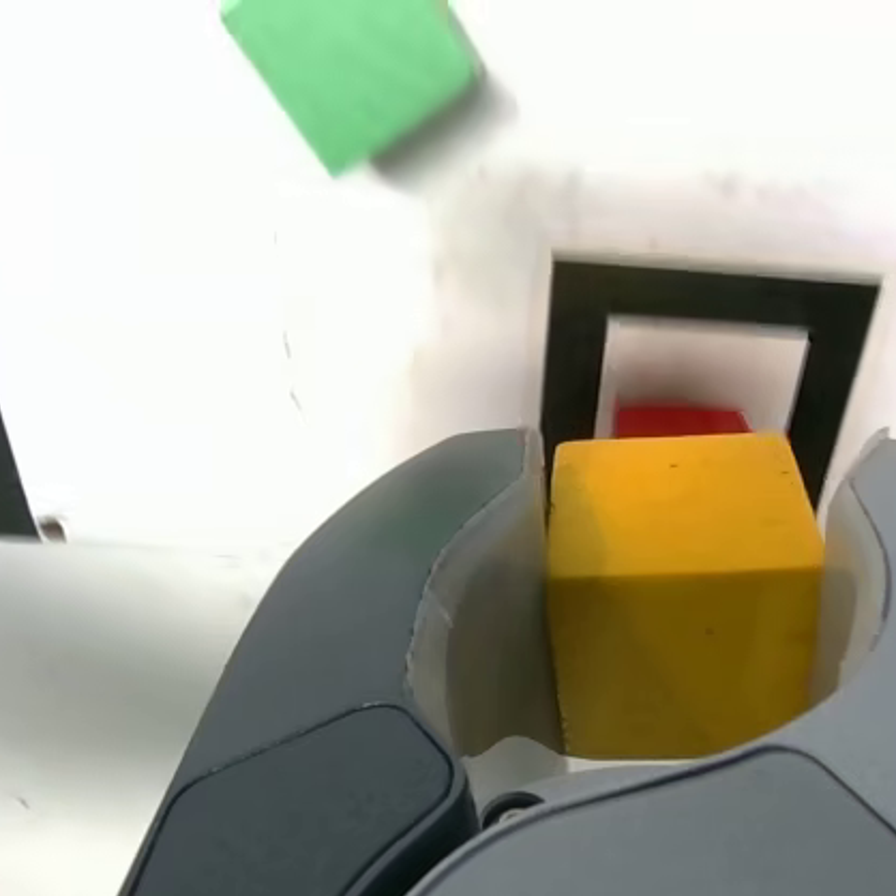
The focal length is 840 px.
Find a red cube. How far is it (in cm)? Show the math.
Pixel: (682, 416)
Edge pixels: (614, 419), (744, 419)
Apparent span = 744 - 614 = 130 px
Real span ≈ 4.1 cm
Distance = focal length * real span / apparent span = 840 * 4.1 / 130 = 26.5 cm
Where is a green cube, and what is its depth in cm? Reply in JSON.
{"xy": [352, 69], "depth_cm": 17.8}
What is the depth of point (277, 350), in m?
0.25
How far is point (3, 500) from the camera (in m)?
0.28
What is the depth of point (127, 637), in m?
0.31
